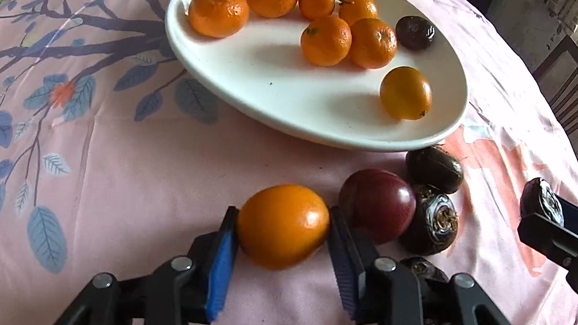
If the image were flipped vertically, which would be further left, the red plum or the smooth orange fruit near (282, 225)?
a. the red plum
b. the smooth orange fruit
b
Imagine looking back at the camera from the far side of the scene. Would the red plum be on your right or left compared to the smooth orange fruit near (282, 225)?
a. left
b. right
a
